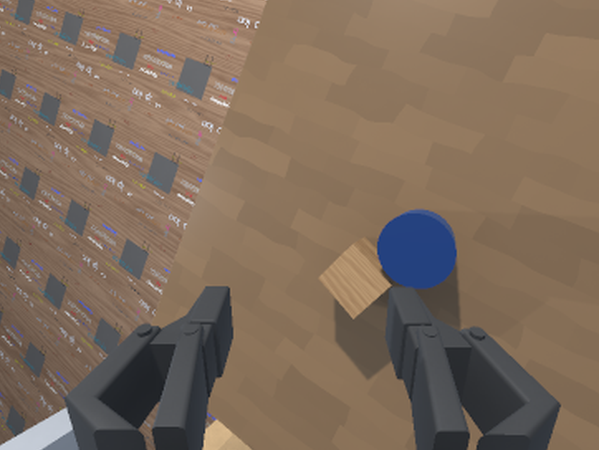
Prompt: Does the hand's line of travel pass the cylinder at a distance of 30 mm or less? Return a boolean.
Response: False

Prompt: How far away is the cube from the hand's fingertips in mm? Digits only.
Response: 84

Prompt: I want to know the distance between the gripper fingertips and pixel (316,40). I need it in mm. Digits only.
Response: 205

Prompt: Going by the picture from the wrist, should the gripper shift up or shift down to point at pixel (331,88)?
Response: up

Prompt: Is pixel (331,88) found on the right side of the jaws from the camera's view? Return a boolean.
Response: True

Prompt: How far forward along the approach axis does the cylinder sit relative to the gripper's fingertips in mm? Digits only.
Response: 63

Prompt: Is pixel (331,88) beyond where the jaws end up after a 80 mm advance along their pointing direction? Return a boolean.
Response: True

